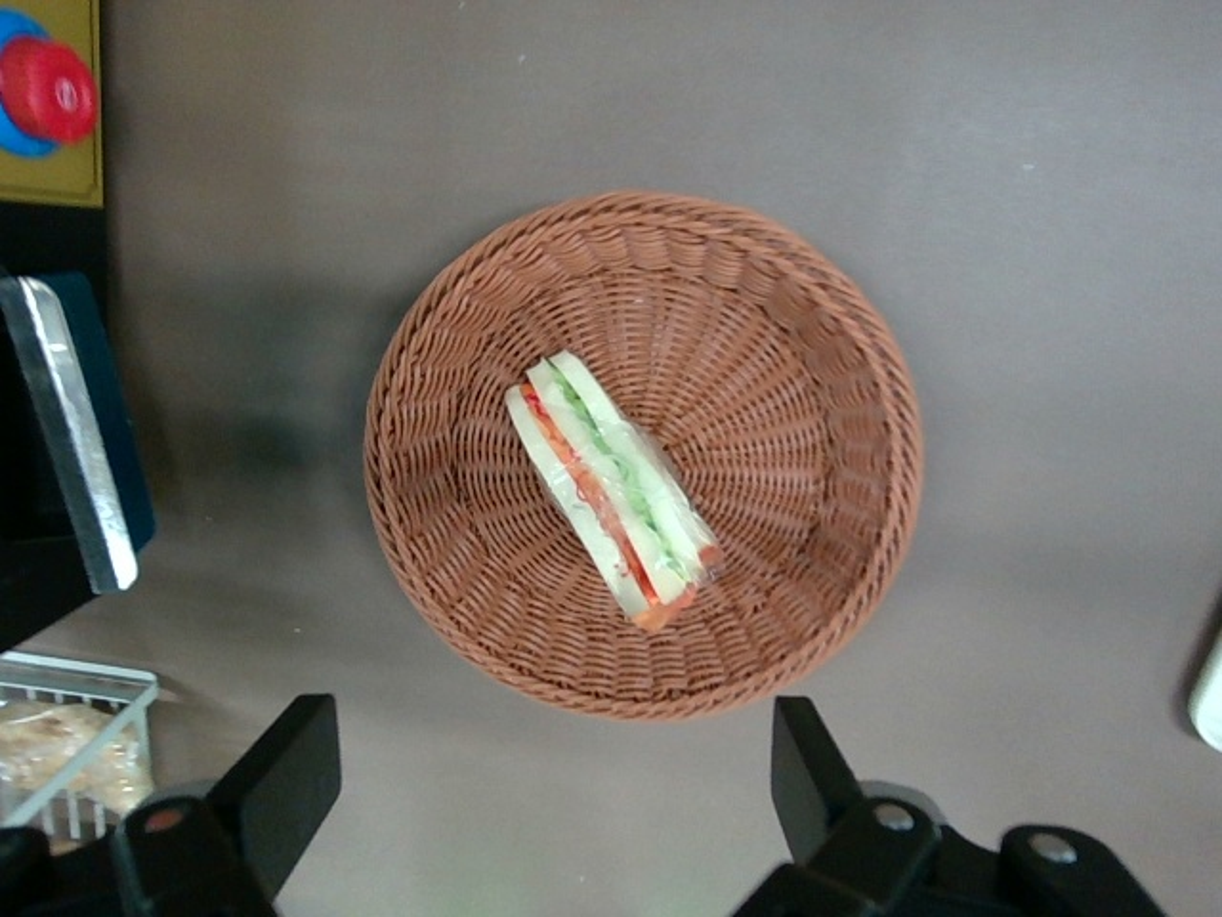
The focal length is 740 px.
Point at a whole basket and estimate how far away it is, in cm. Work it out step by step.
Pixel: (839, 404)
Edge pixels: (365, 456), (923, 456)
Apparent size = 923 - 365 = 558 px
Actual size ≈ 29.0 cm
Distance from the camera = focal length × actual size / apparent size = 740 × 29.0 / 558 = 38.5 cm
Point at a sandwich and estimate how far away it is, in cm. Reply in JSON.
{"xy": [613, 488], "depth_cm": 35.4}
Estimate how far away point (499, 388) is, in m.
0.42
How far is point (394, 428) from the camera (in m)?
0.40
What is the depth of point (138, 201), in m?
0.41
